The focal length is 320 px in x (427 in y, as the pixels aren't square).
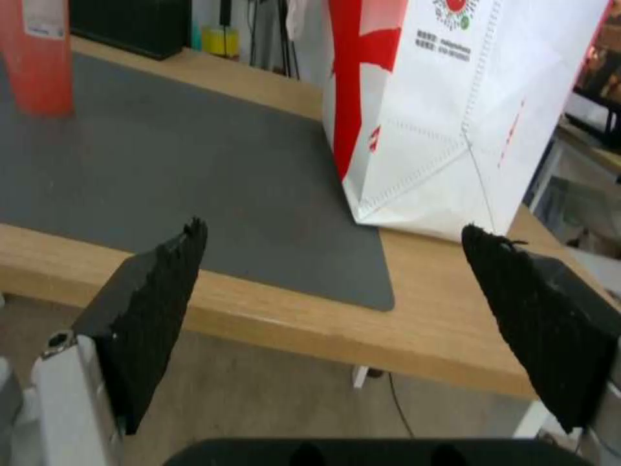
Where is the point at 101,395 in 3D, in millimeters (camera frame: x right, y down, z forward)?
(-47, 28, 70)

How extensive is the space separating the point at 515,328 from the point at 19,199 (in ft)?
1.222

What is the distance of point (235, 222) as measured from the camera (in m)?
0.329

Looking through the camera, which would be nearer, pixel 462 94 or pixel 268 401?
pixel 462 94

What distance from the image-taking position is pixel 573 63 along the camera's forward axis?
0.312m

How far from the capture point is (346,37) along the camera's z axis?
0.350 m

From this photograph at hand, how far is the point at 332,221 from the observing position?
14.60 inches

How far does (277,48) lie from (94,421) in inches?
116.65

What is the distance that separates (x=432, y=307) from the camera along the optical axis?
0.989 ft

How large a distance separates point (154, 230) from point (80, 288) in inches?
2.79

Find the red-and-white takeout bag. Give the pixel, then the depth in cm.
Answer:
(465,110), 32.1 cm

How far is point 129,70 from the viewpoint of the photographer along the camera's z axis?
57.1 centimetres

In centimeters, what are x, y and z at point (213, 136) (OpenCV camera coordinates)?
(-14.1, -10.4, 45.6)

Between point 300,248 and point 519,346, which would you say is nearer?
point 519,346

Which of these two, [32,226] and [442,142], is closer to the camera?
[32,226]

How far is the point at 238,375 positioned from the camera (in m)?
1.157

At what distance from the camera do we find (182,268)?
10.5 cm

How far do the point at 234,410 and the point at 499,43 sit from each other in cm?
106.7
